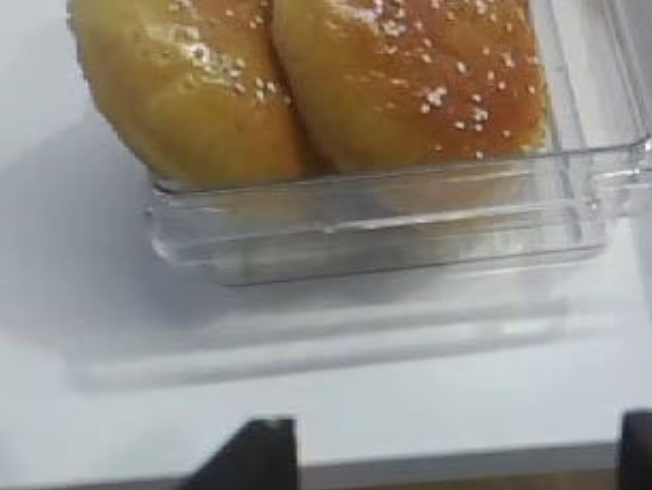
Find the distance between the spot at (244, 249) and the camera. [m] 0.281 m
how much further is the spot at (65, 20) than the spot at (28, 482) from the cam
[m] 0.101 m
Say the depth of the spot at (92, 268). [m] 0.328 m
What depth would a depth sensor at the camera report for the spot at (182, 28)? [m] 0.265 m
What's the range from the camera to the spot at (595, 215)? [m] 0.282 m
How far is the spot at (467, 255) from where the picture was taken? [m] 0.304 m
